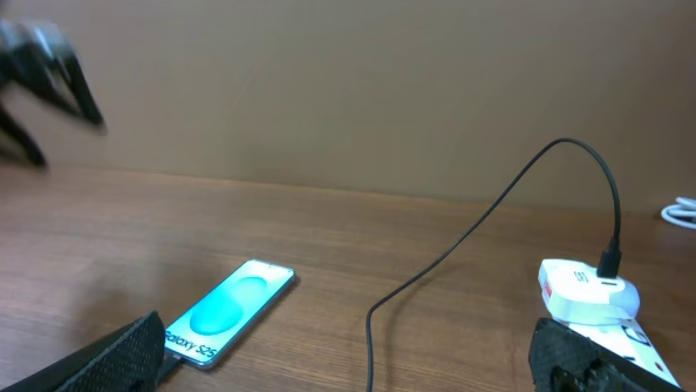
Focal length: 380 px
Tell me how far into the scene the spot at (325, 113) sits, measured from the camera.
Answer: 61.8 cm.
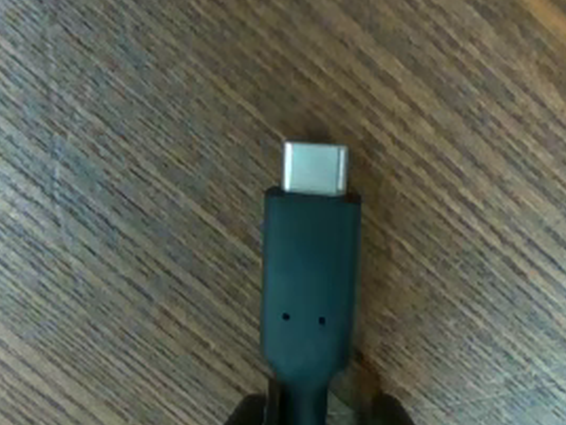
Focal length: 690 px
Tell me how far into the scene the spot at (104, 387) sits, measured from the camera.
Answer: 10.1 cm.
